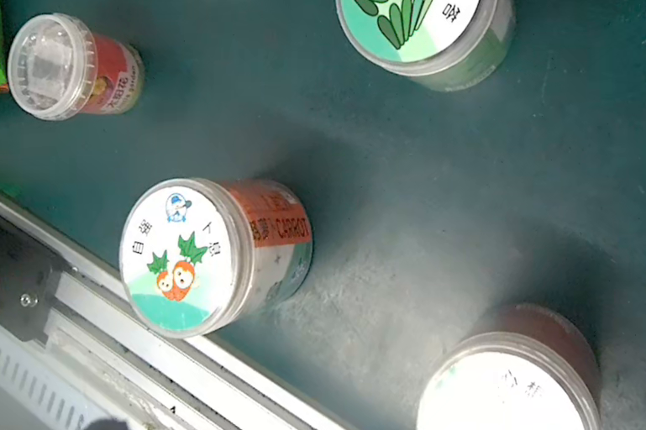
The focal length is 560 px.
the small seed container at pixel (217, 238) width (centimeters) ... 8
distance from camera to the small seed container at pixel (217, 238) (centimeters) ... 31
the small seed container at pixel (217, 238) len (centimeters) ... 11
